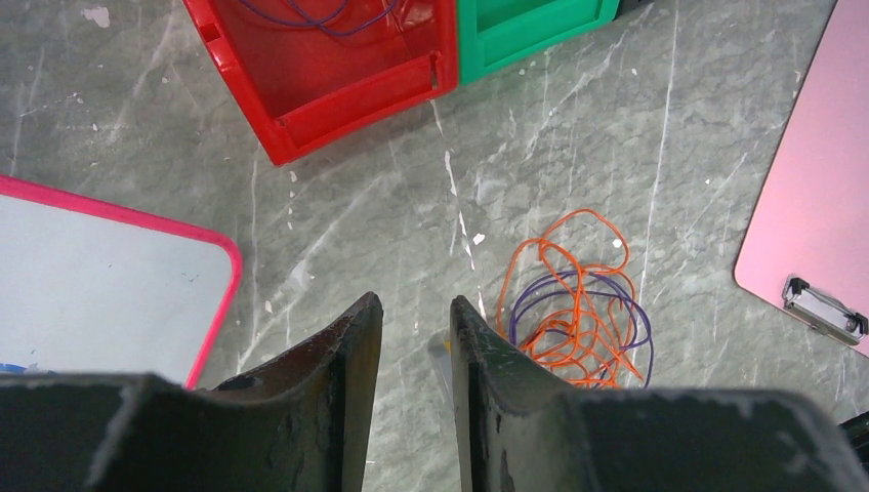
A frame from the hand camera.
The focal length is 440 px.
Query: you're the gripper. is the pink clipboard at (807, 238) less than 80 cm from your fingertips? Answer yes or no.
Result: Yes
